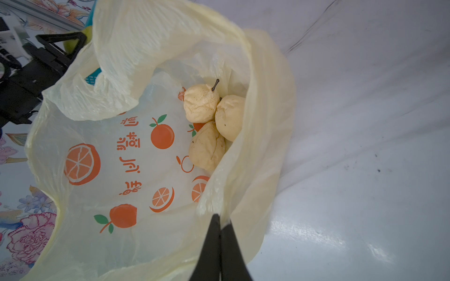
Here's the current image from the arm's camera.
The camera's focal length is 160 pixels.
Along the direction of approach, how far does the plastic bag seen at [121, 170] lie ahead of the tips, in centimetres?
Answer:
12.5
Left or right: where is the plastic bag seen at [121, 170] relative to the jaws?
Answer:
left
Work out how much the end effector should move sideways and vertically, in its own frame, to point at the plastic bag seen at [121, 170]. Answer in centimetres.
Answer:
left: 15.0 and down: 6.3
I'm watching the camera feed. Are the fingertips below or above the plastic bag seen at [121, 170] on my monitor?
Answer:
below
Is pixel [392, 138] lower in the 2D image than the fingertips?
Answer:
no
